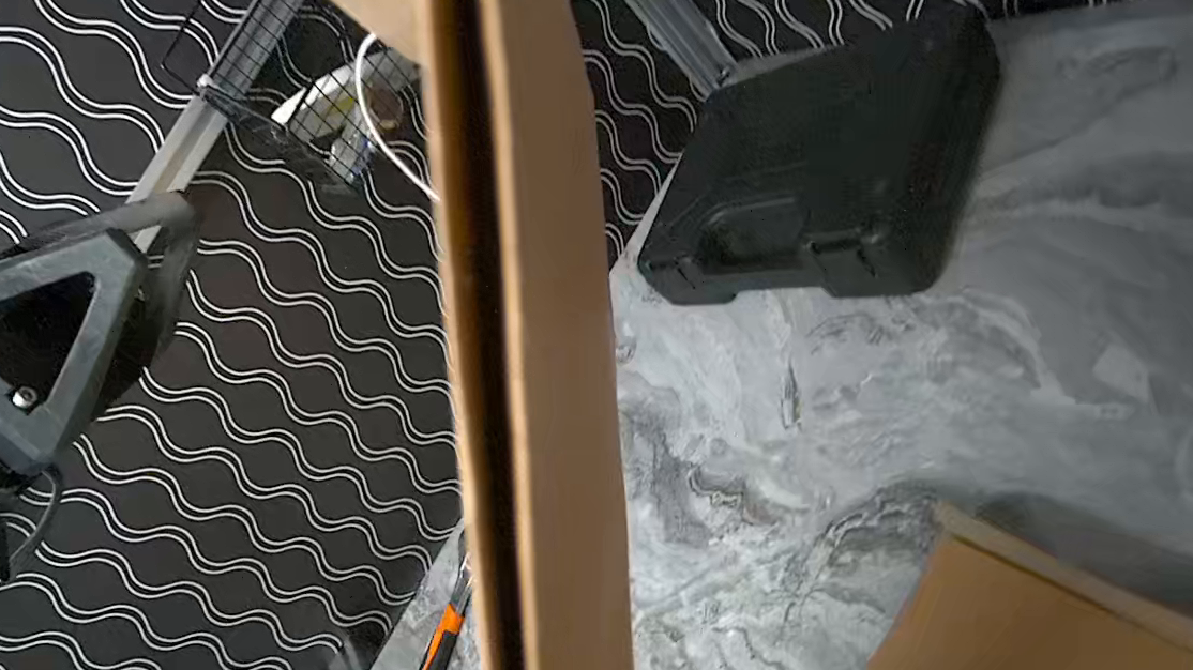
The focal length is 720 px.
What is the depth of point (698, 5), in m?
0.774
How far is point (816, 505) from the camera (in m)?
0.460
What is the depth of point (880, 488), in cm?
43.4
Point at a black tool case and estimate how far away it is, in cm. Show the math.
Position in the image: (827, 163)
Endpoints: (681, 160), (978, 147)
Size in the image = sqrt((978 - 681)^2 + (160 - 147)^2) = 297 px
True size ≈ 22.9 cm
Depth = focal length * true size / size in the image = 720 * 22.9 / 297 = 55.5 cm
